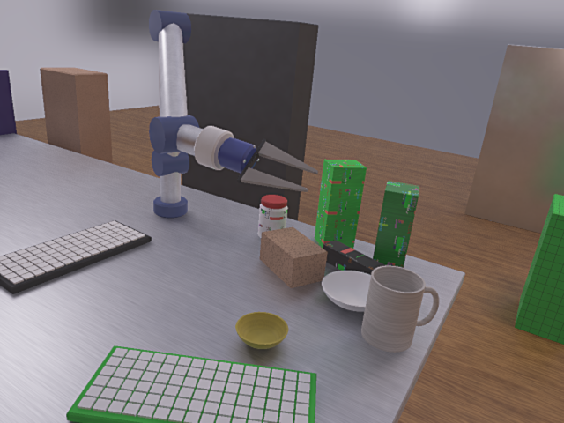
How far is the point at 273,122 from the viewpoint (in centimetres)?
206.1

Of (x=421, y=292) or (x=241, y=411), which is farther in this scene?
(x=421, y=292)

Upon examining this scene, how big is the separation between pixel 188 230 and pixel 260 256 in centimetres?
21.9

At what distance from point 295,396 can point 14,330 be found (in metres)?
0.447

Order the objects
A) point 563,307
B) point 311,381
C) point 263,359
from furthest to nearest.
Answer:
point 563,307, point 263,359, point 311,381

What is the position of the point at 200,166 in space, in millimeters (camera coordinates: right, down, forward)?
(-431, -235, 2369)

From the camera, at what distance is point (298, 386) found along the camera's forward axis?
61.0 cm

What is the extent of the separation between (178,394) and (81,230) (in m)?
0.592

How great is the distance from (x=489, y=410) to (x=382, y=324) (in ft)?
3.361

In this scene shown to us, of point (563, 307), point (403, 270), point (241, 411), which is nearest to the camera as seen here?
point (241, 411)

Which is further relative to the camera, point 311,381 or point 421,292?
point 421,292

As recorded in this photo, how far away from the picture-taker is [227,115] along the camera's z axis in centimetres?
218.6

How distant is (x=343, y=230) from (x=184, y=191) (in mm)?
532

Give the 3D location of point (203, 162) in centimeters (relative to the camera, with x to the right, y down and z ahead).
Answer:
(-14.0, -8.7, 79.4)

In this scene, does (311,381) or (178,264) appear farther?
(178,264)

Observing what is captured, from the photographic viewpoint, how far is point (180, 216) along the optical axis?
3.786ft

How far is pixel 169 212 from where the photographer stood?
1135 millimetres

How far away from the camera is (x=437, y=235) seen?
2786mm

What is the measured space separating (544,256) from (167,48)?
63.52 inches

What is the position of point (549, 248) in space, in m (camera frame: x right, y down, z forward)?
(1.050, 0.147, 1.758)

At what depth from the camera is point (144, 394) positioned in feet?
1.883

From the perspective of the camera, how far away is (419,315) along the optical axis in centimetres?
82.6

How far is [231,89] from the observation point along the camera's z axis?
6.997 ft
